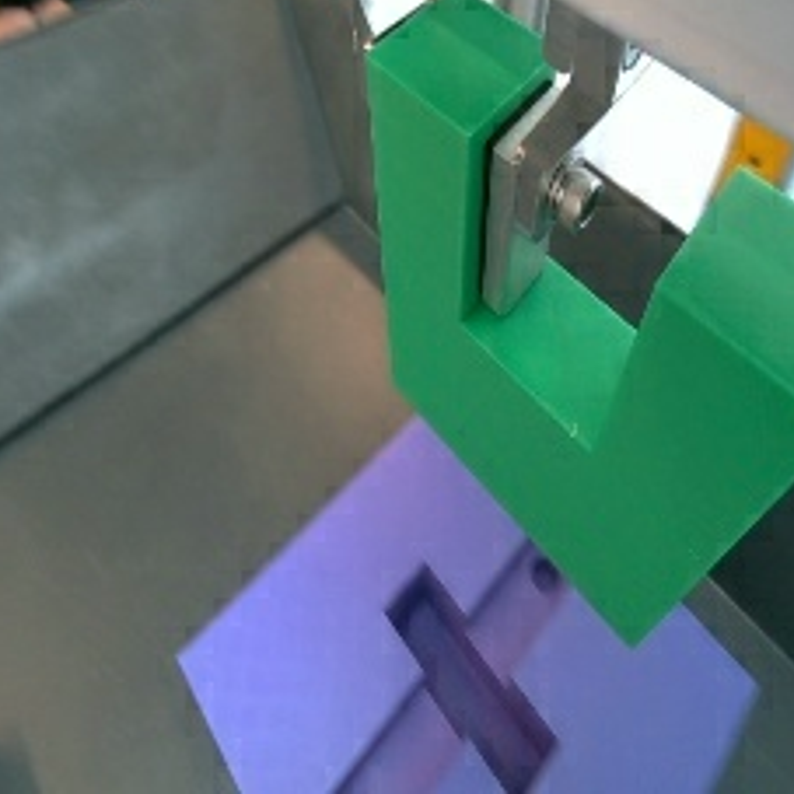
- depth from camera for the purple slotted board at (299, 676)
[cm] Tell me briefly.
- It's roughly 29.7 centimeters from the lens.
